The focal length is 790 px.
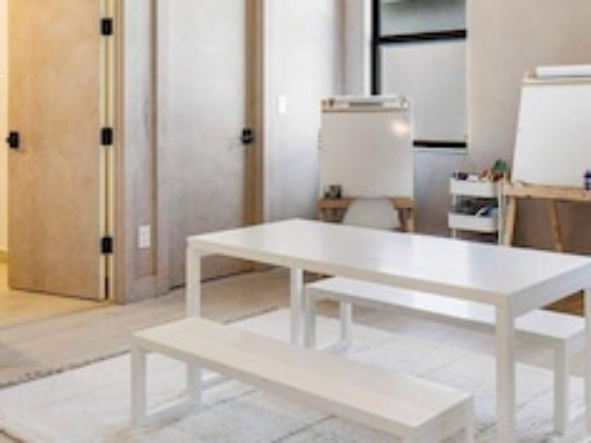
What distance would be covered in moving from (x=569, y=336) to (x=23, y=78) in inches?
148

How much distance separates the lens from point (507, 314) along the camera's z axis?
88.0 inches

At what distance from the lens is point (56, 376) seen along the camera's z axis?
3531mm

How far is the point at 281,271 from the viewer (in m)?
5.49

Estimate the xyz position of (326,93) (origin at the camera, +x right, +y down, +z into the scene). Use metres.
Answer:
(0.24, -0.97, 5.90)

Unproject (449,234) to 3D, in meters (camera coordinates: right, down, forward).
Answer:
(1.08, 0.08, 5.49)

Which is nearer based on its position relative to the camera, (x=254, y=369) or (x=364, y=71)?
(x=254, y=369)

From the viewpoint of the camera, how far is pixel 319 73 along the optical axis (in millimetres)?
5826

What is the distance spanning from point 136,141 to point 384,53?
217 cm

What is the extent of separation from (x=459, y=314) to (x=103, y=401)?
4.64 feet

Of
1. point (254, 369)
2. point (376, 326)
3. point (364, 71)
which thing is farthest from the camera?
point (364, 71)

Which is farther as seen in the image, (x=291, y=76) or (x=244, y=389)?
(x=291, y=76)

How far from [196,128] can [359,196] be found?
3.76 ft

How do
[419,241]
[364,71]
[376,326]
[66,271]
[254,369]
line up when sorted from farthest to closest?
1. [364,71]
2. [66,271]
3. [376,326]
4. [419,241]
5. [254,369]

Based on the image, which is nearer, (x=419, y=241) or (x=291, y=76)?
(x=419, y=241)

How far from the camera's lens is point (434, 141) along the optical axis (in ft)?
18.7

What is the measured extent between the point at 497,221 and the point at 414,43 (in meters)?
1.60

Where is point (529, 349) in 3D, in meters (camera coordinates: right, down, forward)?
(1.11, 0.59, 3.74)

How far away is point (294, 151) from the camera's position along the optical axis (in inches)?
225

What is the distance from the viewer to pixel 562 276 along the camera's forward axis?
97.8 inches

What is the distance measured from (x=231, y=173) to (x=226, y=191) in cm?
12

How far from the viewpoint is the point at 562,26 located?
4789 mm

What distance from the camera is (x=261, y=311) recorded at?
4.55 meters
